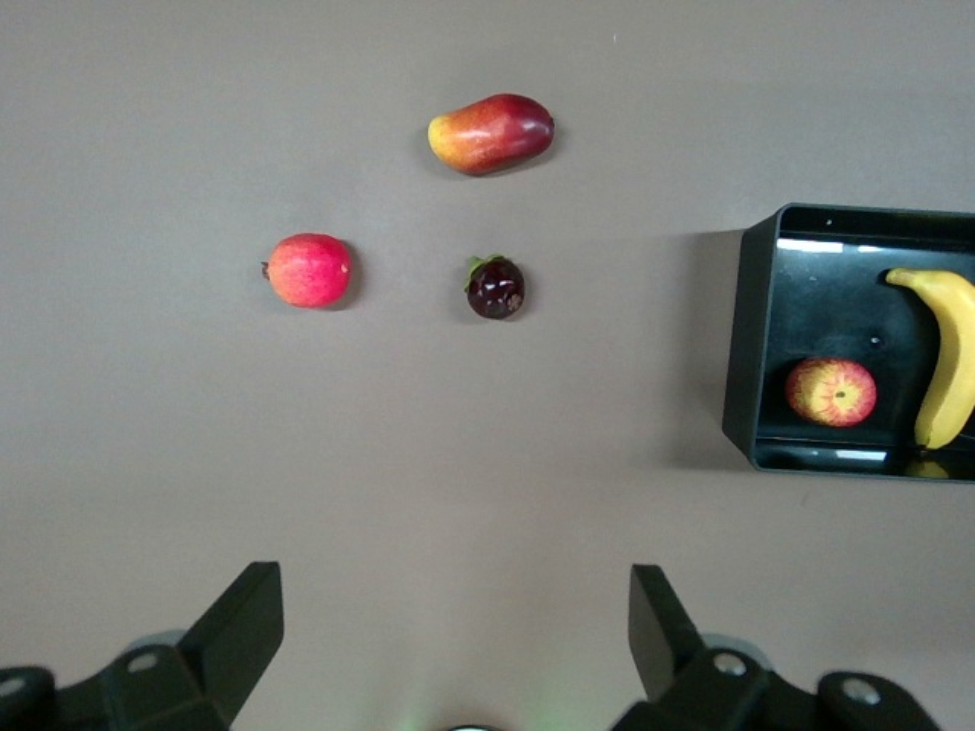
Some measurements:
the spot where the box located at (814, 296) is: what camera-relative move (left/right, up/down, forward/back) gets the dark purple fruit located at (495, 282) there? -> right 0.34 m, down 0.01 m, forward 0.04 m
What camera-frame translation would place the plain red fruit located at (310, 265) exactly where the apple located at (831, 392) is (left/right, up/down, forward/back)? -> right 0.50 m, down 0.12 m, forward 0.00 m
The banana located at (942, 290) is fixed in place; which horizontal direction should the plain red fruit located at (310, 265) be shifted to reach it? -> right
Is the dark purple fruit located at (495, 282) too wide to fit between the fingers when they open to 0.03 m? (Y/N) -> Y
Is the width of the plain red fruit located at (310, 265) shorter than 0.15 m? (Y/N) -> Y
